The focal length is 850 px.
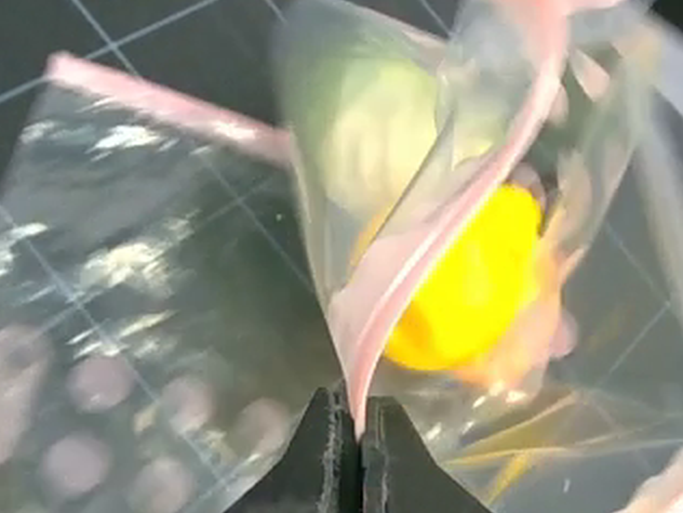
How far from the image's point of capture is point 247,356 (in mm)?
430

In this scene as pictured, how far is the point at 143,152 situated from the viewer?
0.453m

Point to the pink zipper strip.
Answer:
(424,232)

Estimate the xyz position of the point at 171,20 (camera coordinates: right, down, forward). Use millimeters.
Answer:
(-96, -133, 493)

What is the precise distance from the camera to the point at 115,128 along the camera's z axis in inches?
17.76

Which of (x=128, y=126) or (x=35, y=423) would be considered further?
(x=128, y=126)

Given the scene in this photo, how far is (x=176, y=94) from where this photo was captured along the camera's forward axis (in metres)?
0.475

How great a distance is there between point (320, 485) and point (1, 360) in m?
0.324

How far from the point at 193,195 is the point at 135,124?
4.9 centimetres

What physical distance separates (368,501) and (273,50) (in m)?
0.427

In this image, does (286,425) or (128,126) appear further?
(128,126)

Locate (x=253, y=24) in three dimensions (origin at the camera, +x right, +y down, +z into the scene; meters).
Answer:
(-0.051, -0.137, 0.515)

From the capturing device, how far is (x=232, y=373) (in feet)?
1.389

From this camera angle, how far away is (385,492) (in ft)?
0.308

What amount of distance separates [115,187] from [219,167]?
0.189 ft

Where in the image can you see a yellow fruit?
[467, 284]

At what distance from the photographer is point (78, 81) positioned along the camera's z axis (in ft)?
1.488

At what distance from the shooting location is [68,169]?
17.01 inches
